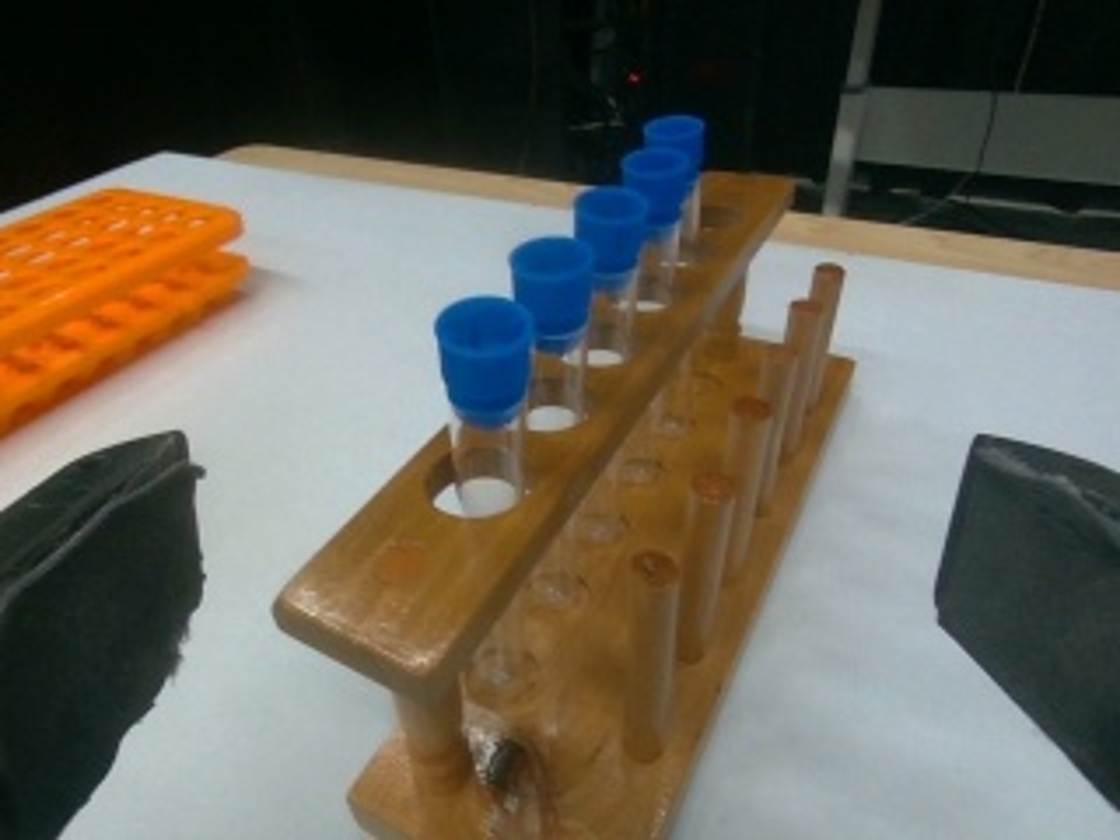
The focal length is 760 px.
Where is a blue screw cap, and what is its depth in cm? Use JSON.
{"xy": [610, 208], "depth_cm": 17.1}
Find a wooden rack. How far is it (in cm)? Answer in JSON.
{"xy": [404, 593], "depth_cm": 13.4}
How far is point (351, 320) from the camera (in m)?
0.401
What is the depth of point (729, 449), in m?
0.193
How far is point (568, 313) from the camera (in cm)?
14.7
